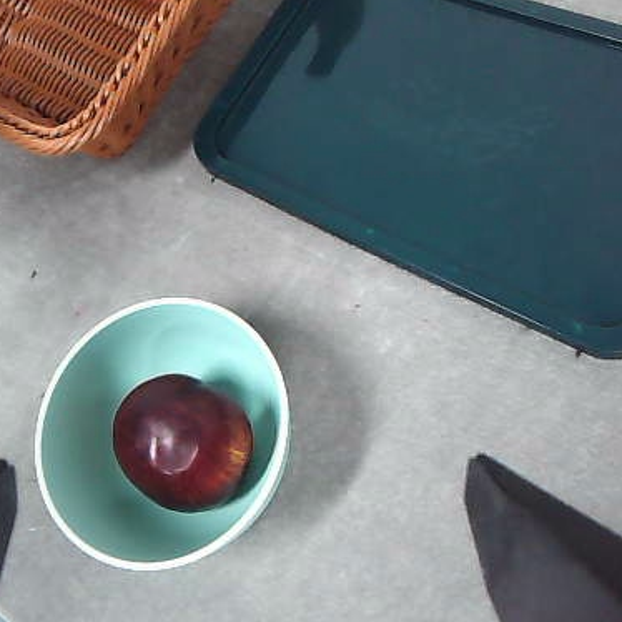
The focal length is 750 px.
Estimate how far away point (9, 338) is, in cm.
44.0
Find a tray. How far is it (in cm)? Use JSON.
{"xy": [494, 155], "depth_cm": 38.3}
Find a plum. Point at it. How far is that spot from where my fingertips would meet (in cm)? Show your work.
Where the fingertips would meet: pixel (247, 482), depth ≈ 12.3 cm
Plum: pixel (182, 439), depth ≈ 32.6 cm
Forward = object depth − fingertip depth = 32.6 − 12.3 = 20.3 cm
Right of the fingertips ≈ -2.7 cm
Down from the fingertips ≈ 3.0 cm
Total distance = √(forward² + right² + down²) = √(20.3² + (-2.7)² + 3.0²) = 20.7 cm
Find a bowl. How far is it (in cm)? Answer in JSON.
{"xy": [78, 506], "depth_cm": 35.2}
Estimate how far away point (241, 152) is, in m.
0.434
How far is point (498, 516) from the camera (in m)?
0.108
